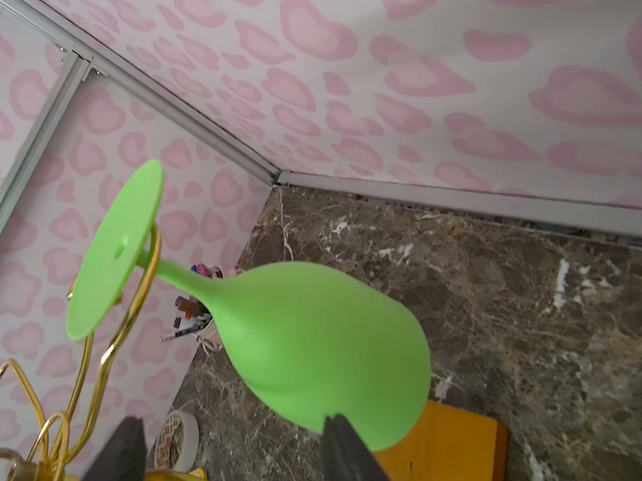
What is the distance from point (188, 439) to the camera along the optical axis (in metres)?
0.61

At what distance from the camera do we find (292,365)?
0.628ft

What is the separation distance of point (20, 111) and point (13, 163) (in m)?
0.08

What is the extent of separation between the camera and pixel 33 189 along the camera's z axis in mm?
553

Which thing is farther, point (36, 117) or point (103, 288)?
point (36, 117)

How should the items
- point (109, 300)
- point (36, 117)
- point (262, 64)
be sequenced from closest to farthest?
1. point (109, 300)
2. point (262, 64)
3. point (36, 117)

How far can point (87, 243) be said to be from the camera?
62.0cm

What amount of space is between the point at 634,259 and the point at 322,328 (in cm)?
27.7

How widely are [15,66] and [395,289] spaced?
60.8 cm

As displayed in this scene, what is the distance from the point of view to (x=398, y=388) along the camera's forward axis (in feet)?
0.72

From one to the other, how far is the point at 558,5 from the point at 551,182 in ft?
0.65

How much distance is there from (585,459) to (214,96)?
0.53 meters

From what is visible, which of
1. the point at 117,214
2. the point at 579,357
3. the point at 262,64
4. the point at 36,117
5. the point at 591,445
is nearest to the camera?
the point at 117,214

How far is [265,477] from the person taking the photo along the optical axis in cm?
50.5

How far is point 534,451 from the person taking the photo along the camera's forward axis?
0.36 meters

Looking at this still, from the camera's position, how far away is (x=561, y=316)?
14.87 inches

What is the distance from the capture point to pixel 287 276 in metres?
0.21

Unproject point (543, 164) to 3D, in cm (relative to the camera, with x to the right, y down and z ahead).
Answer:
(17.9, -6.2, 38.7)

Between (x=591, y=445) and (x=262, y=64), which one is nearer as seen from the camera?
(x=591, y=445)

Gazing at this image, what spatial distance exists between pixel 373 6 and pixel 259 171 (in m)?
0.51

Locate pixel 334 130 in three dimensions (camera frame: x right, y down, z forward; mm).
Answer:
(12, -126, 500)

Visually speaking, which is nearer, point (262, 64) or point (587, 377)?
point (587, 377)

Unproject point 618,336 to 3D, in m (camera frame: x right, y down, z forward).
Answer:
(0.204, 0.062, 0.350)
